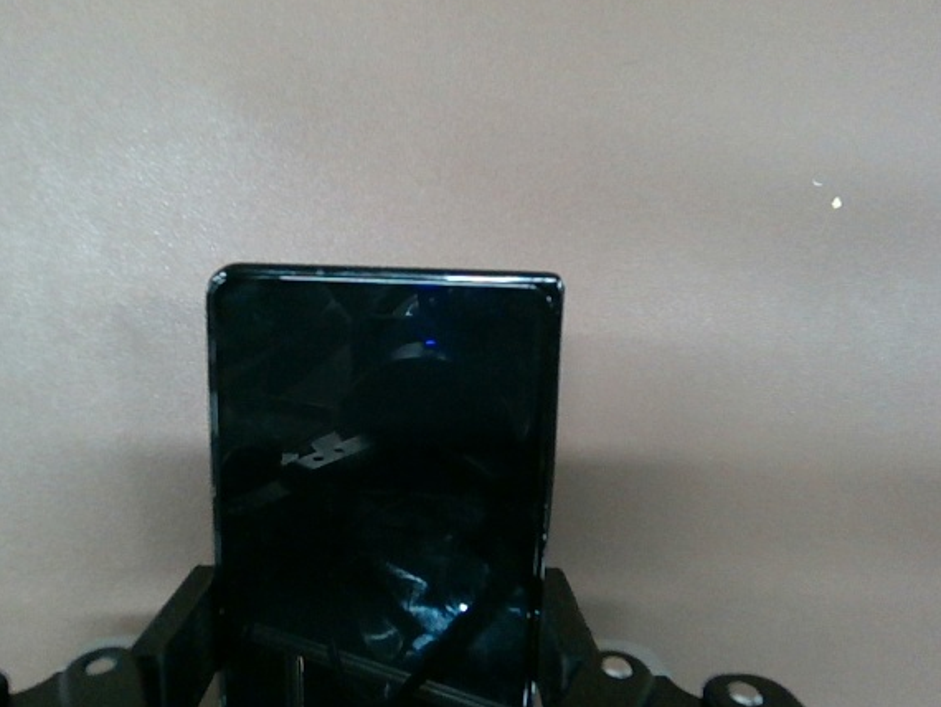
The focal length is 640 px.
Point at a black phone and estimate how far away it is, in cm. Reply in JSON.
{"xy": [385, 397], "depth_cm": 12.5}
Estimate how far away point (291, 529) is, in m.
0.131
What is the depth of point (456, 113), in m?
0.174
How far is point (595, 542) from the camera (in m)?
0.180
